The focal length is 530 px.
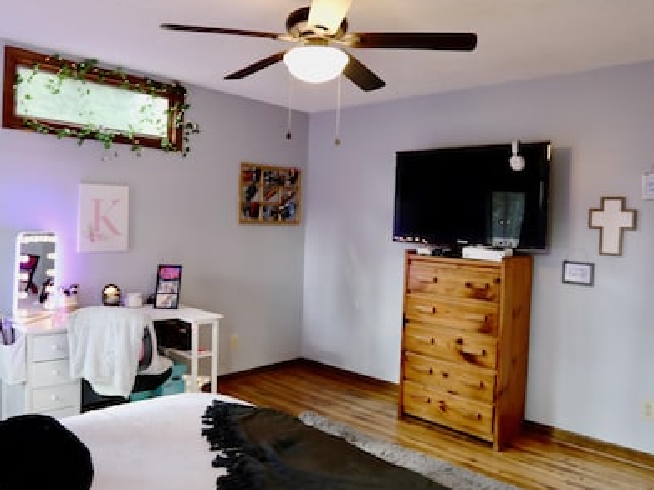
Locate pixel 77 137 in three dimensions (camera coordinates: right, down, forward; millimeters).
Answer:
(-1710, -734, 3495)

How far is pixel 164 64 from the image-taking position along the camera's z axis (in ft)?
11.7

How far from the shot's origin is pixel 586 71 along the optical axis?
3595 mm

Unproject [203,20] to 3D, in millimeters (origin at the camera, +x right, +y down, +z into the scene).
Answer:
(-659, -1187, 2738)

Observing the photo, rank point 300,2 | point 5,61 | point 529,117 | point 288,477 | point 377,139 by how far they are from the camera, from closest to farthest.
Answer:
1. point 288,477
2. point 300,2
3. point 5,61
4. point 529,117
5. point 377,139

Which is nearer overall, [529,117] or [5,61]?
[5,61]

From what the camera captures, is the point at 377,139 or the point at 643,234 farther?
the point at 377,139

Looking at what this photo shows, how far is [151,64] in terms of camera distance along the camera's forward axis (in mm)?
3571

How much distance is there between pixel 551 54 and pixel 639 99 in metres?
0.66

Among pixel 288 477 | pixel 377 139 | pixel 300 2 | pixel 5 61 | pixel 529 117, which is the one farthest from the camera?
pixel 377 139

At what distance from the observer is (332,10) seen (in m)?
2.02

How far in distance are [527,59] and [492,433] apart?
2395mm

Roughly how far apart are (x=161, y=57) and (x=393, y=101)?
6.57 feet

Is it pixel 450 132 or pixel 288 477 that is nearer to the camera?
pixel 288 477

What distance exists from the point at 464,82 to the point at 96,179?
2.76 metres

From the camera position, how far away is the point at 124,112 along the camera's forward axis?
12.4ft

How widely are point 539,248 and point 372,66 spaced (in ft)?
5.35

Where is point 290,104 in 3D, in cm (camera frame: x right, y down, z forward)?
(-34, -128, 478)

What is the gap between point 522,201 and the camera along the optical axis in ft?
12.0

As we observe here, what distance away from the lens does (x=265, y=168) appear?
4.77 meters

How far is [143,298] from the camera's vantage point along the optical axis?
3906 mm

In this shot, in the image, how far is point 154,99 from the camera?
12.9 feet

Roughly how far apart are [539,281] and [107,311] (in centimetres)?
287
